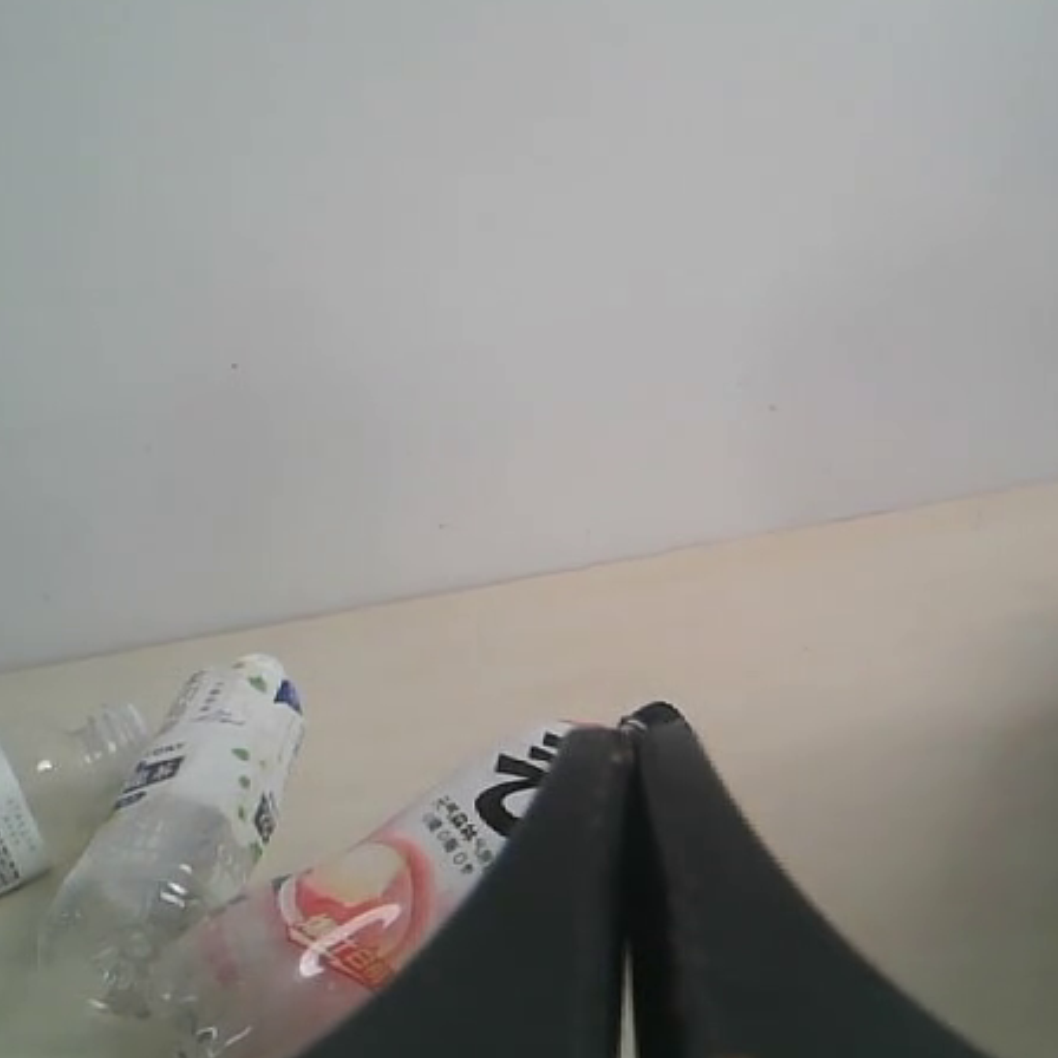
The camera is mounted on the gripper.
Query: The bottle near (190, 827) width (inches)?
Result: approximately 2.3 in
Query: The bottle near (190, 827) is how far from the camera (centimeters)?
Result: approximately 41.9 cm
